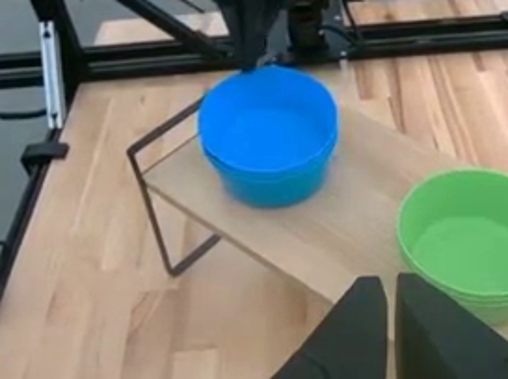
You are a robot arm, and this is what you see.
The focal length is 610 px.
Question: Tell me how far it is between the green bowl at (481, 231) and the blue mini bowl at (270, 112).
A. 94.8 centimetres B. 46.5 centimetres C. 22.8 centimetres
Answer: C. 22.8 centimetres

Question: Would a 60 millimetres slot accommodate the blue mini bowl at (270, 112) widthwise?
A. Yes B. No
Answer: B. No

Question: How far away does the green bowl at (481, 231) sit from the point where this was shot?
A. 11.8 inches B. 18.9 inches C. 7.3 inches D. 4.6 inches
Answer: B. 18.9 inches

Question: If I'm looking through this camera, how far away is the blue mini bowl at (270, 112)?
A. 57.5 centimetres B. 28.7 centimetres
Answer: A. 57.5 centimetres

